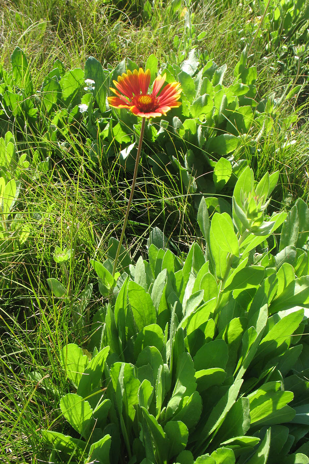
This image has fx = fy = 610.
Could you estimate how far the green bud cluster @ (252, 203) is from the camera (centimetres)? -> The depth of the green bud cluster @ (252, 203) is 53.0 centimetres.
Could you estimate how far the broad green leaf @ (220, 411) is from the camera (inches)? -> In camera coordinates, the broad green leaf @ (220, 411) has a depth of 20.6 inches.
